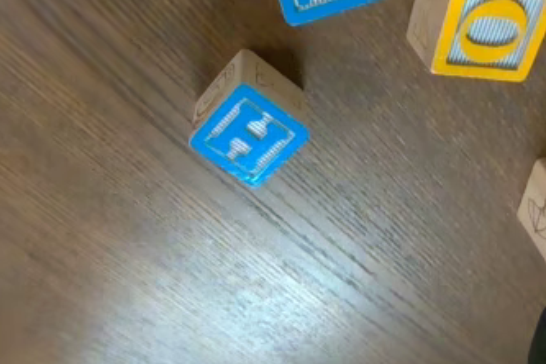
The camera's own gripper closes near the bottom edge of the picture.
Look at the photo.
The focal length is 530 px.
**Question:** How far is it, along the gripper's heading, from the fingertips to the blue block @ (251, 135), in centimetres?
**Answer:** Approximately 9.1 cm

